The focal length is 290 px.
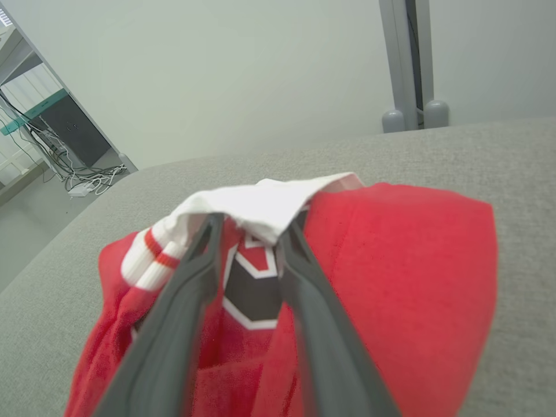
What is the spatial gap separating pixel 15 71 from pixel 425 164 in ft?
6.19

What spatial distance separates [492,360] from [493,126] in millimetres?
220

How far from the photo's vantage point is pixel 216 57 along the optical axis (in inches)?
23.71

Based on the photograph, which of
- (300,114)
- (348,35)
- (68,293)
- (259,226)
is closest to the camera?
(259,226)

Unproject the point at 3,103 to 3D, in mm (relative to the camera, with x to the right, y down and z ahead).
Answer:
(-1526, -588, 1382)

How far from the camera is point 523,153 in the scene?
21.7 centimetres

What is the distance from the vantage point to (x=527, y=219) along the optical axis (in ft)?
0.56

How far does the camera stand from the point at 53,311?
0.886 ft

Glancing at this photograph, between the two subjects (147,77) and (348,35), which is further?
(147,77)

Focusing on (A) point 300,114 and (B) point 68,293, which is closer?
(B) point 68,293

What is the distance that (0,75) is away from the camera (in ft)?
3.97

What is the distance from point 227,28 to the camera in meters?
0.55

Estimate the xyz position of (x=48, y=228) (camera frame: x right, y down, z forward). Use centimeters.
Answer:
(-125.0, 10.9, 140.6)

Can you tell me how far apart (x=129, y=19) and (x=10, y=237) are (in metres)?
1.68

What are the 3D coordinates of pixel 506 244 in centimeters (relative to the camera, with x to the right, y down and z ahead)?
(12.6, 2.0, 16.5)

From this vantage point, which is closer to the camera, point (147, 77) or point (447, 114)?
point (447, 114)

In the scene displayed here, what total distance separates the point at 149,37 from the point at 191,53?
4.61 inches

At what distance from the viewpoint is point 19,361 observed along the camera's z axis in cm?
23.6

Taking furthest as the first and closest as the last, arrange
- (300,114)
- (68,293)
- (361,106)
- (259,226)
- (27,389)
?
1. (300,114)
2. (361,106)
3. (68,293)
4. (27,389)
5. (259,226)

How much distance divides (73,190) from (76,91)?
3.019 feet

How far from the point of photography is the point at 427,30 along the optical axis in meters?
0.45

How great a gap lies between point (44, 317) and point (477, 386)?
36.0cm

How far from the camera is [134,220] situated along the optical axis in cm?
34.8
